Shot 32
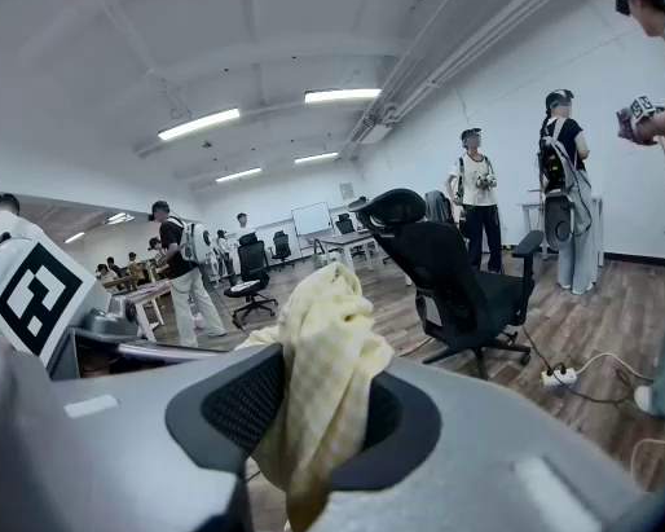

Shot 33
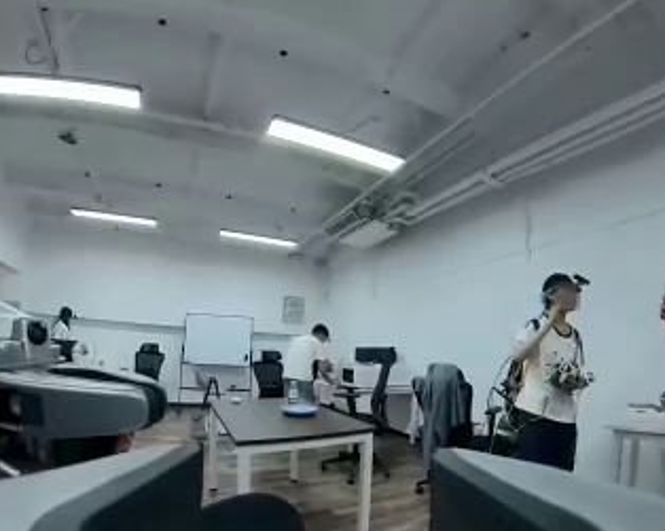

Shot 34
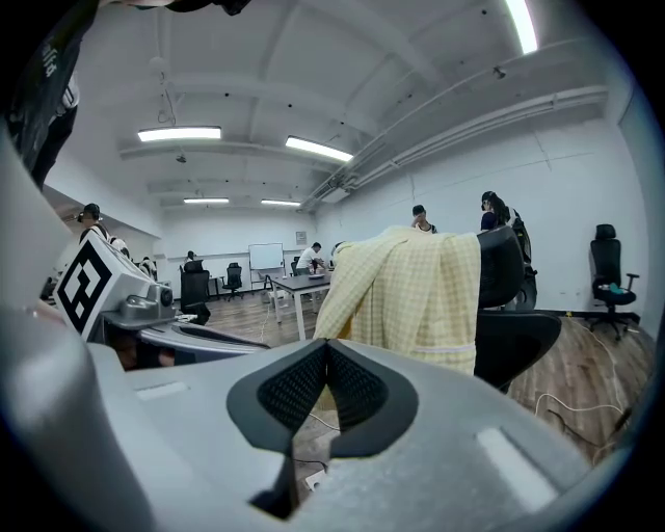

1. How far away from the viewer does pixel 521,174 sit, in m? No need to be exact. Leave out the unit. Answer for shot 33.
2.6
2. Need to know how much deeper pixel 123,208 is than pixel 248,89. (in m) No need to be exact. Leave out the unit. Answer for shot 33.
1.7
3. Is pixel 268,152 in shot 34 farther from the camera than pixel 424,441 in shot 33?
Yes.
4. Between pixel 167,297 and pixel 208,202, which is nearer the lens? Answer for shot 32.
pixel 167,297
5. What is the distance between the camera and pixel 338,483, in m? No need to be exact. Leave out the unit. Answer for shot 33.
2.4
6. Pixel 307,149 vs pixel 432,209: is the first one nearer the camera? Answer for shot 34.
Yes.
